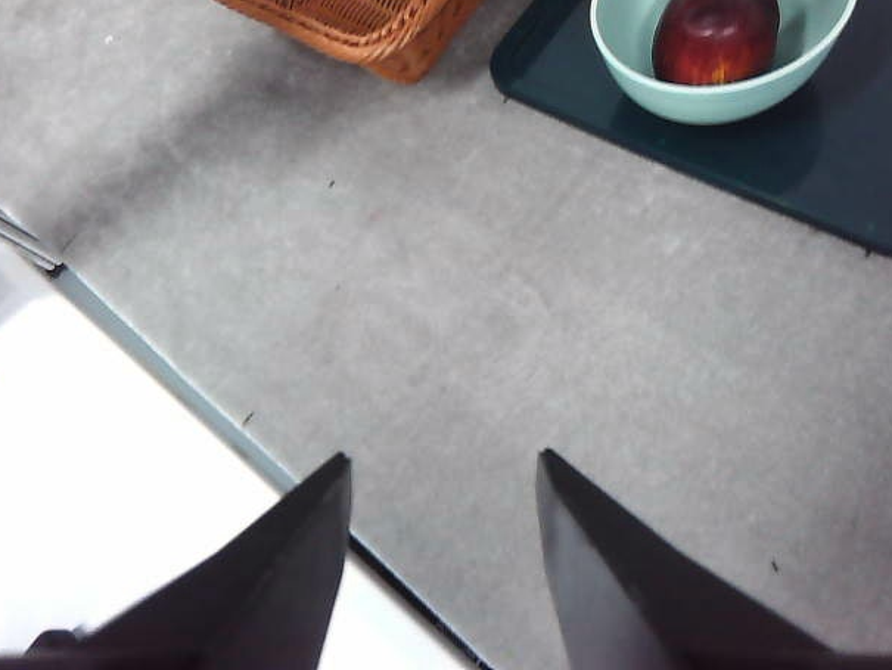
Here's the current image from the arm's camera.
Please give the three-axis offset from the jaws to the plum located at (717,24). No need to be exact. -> right: 0.13 metres, then up: 0.09 metres, then forward: 0.23 metres
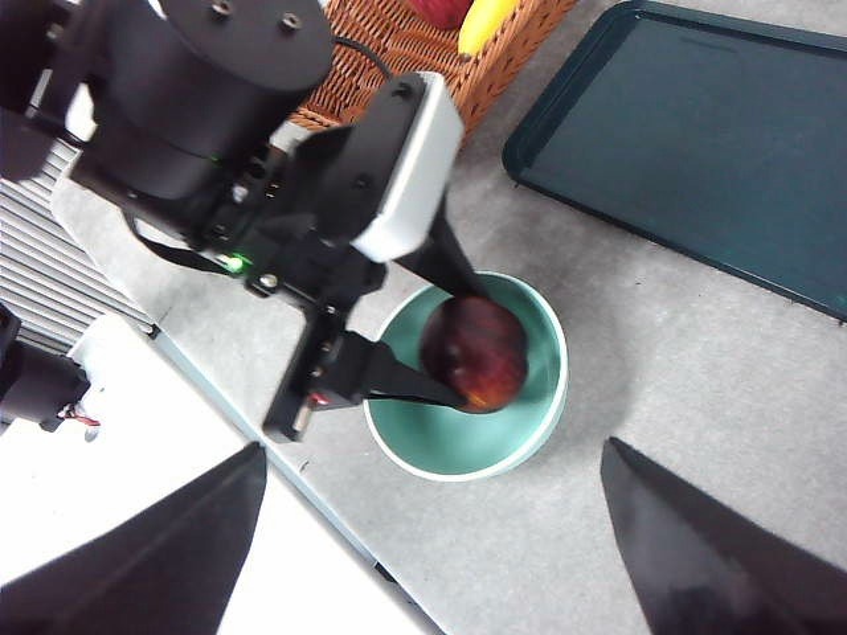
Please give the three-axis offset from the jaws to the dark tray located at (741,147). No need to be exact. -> right: 0.18 metres, then up: 0.04 metres, then forward: 0.27 metres
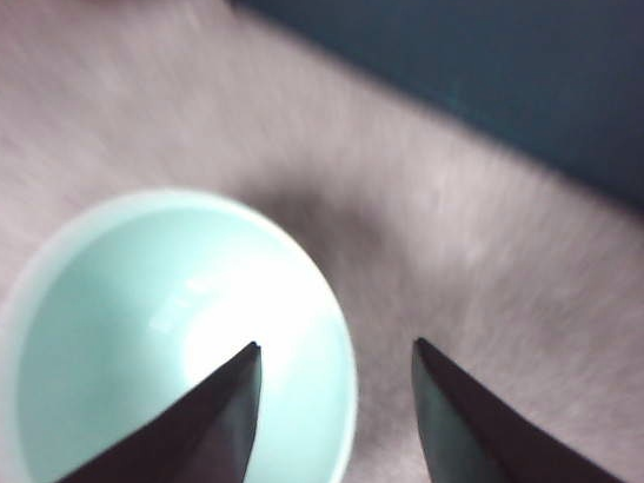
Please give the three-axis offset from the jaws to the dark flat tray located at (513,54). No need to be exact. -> right: 0.07 metres, then up: 0.06 metres, then forward: 0.11 metres
